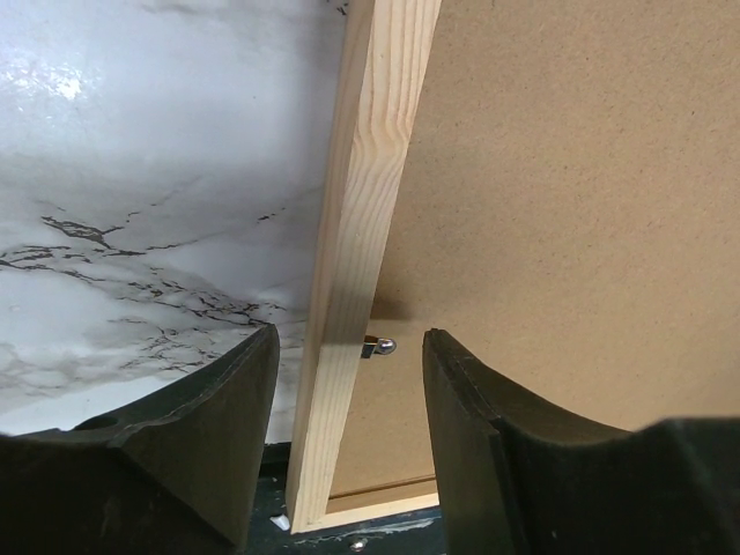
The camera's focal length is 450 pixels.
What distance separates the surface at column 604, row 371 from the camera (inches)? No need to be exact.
That's 9 inches.
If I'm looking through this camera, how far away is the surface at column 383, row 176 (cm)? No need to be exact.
Estimated at 12 centimeters.
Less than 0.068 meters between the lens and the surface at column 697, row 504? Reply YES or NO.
YES
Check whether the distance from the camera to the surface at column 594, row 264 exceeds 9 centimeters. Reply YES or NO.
YES
